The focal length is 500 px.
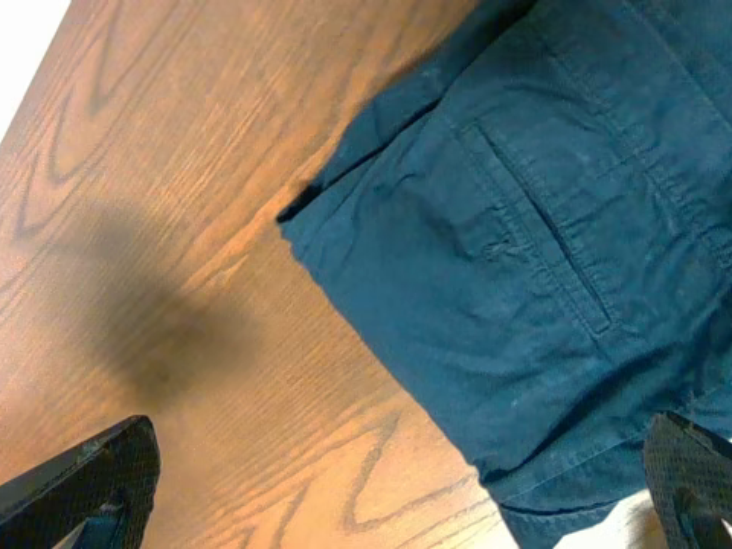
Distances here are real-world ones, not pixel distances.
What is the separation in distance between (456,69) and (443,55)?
0.058 ft

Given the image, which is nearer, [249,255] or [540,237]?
[540,237]

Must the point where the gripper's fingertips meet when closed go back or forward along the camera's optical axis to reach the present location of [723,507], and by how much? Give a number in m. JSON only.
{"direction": "back", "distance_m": 0.025}

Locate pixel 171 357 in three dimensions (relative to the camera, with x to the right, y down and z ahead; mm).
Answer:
(-186, 80, 487)

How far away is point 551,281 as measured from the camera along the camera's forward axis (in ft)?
0.854

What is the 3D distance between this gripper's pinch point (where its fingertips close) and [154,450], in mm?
46

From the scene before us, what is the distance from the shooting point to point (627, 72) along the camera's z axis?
23.8 cm

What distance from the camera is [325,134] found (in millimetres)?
382

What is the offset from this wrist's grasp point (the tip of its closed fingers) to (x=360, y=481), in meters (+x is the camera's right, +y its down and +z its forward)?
(-0.009, 0.128, 0.295)

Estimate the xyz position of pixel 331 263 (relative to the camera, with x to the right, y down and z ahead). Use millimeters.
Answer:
(-22, -8, 327)

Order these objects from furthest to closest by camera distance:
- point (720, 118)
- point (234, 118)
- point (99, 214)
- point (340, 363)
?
1. point (99, 214)
2. point (234, 118)
3. point (340, 363)
4. point (720, 118)

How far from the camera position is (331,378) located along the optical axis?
1.300ft

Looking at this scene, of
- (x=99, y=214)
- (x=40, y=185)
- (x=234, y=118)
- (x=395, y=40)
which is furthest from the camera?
(x=40, y=185)

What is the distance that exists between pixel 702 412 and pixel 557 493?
0.083m

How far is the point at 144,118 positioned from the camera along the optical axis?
0.481m

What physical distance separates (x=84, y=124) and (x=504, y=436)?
51.0 centimetres

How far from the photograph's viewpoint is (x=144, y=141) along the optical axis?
48.4cm

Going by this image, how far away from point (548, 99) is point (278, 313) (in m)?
0.266

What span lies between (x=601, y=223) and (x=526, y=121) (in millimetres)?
67

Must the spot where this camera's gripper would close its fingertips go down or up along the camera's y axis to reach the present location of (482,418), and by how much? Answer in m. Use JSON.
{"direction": "down", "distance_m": 0.047}

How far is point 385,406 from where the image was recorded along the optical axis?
374 millimetres

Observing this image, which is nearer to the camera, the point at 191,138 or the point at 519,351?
the point at 519,351

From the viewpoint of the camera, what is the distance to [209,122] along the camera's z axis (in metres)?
0.440

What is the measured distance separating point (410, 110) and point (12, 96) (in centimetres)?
50.2

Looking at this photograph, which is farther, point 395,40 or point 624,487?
point 395,40

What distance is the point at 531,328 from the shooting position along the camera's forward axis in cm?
26.4

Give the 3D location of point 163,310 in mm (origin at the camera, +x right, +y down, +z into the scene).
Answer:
(-193, 34, 487)
